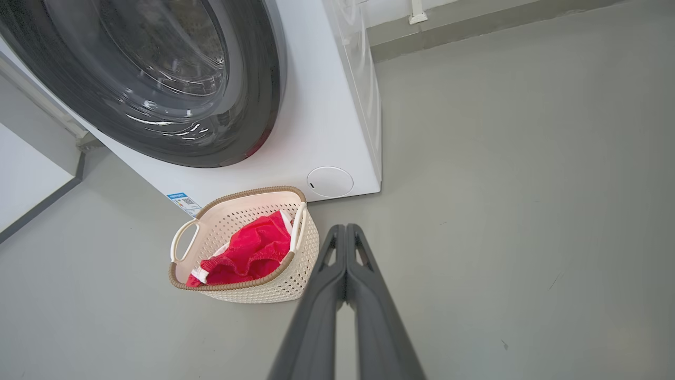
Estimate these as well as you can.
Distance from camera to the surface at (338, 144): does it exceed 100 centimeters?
No
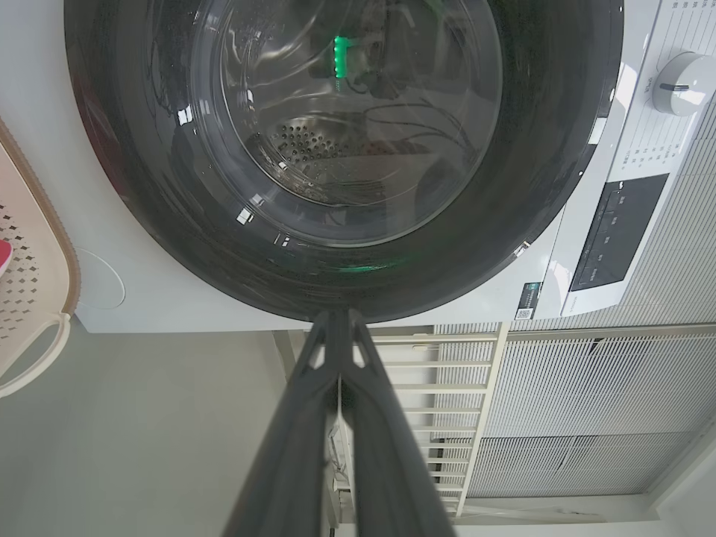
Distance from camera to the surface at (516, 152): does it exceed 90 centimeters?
No
